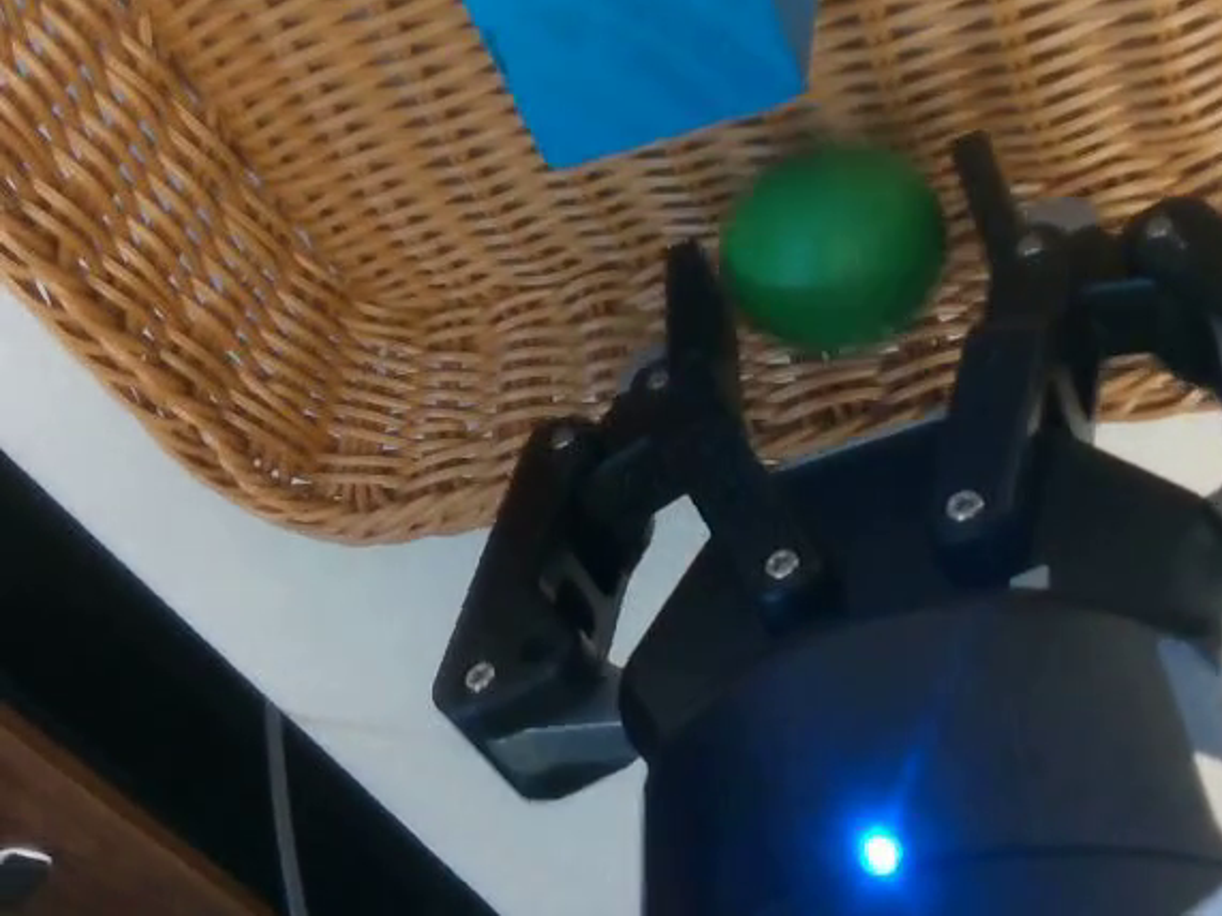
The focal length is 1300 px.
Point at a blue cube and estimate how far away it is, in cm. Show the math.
Location: (623, 7)
Edges: (478, 27), (810, 27)
Size in pixels = 810 − 478 = 332 px
Actual size ≈ 5.6 cm
Depth = focal length × actual size / size in pixels = 1300 × 5.6 / 332 = 21.9 cm
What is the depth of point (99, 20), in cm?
27.9
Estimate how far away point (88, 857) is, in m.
0.77
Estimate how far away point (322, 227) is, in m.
0.32
